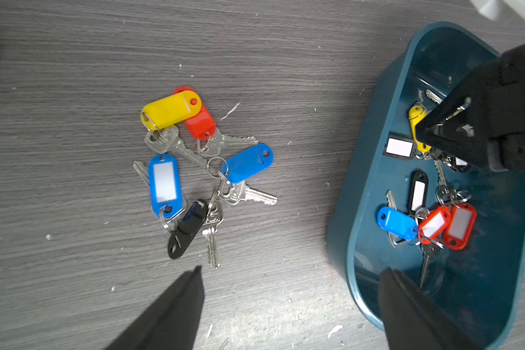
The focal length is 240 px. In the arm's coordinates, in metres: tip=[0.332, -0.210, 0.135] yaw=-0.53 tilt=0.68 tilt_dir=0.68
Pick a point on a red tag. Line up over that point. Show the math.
Red tag: pixel (464, 214)
Where the gripper would land: (249, 235)
Gap right in the image ~ 0.225 m
Gap up in the image ~ 0.012 m
Image right, in the arm's axes = (cos(yaw), sin(yaw)) = (cos(-0.53), sin(-0.53)) = (0.863, -0.506)
Image up, in the arm's axes = (-sin(yaw), cos(yaw)) = (0.506, 0.863)
Move = gap right * image right + gap up * image up = 0.225 * (0.863, -0.506) + 0.012 * (0.506, 0.863) = (0.200, -0.103) m
New position = tip + move = (0.332, -0.210) + (0.200, -0.103) = (0.532, -0.313) m
Distance to move = sqrt(0.200**2 + (-0.103)**2) = 0.225 m
Already lined up (within 0.02 m)? 0.225 >= 0.02, so no
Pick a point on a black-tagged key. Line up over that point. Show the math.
Black-tagged key: pixel (190, 224)
Where the gripper would land: (249, 235)
Gap right in the image ~ -0.048 m
Gap up in the image ~ 0.013 m
Image right, in the arm's axes = (cos(yaw), sin(yaw)) = (cos(-0.53), sin(-0.53)) = (0.863, -0.506)
Image up, in the arm's axes = (-sin(yaw), cos(yaw)) = (0.506, 0.863)
Move = gap right * image right + gap up * image up = -0.048 * (0.863, -0.506) + 0.013 * (0.506, 0.863) = (-0.035, 0.036) m
New position = tip + move = (0.332, -0.210) + (-0.035, 0.036) = (0.297, -0.174) m
Distance to move = sqrt((-0.035)**2 + 0.036**2) = 0.050 m
Already lined up (within 0.02 m)? 0.050 >= 0.02, so no
